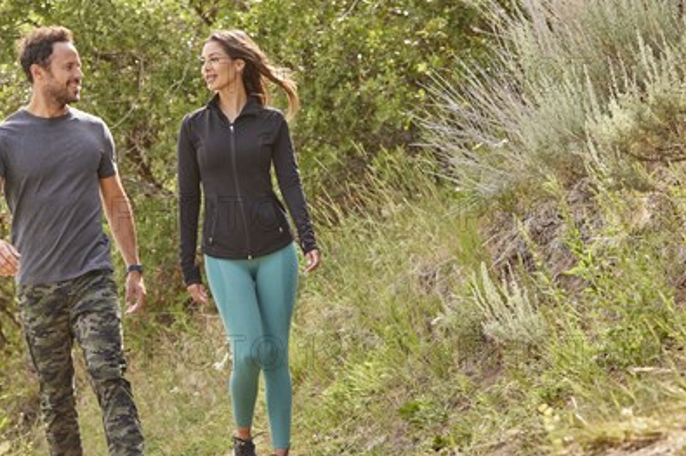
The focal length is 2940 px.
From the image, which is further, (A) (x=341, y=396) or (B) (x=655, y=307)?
(A) (x=341, y=396)

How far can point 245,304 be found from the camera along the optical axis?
47.3 ft

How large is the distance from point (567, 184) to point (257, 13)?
24.3ft

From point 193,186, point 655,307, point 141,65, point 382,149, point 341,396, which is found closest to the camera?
point 655,307

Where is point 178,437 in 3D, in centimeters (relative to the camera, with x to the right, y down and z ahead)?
(-128, 162, 2270)

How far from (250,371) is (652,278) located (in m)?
2.37

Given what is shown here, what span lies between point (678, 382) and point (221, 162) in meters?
3.92

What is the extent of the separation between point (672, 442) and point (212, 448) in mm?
10759

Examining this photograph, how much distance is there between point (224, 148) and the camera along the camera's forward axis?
14.6 metres

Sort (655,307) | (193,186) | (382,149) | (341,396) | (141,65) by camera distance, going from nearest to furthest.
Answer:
(655,307), (193,186), (341,396), (382,149), (141,65)

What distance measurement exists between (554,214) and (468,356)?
1.19m

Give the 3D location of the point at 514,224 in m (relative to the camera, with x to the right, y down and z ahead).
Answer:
(1.05, -0.02, 17.95)

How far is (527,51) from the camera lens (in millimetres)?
18273

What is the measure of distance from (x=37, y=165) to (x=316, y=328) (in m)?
7.94

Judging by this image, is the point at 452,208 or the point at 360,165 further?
the point at 360,165

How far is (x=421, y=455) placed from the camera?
14.2 metres

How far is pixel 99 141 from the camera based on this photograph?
1397 cm

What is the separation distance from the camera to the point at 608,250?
46.6ft

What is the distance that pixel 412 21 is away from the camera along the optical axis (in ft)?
75.2

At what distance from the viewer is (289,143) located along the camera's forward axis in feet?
48.7

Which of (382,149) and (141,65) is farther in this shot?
(141,65)

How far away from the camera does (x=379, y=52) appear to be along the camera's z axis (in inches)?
945

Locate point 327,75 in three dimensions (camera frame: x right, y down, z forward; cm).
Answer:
(-13, -127, 2442)
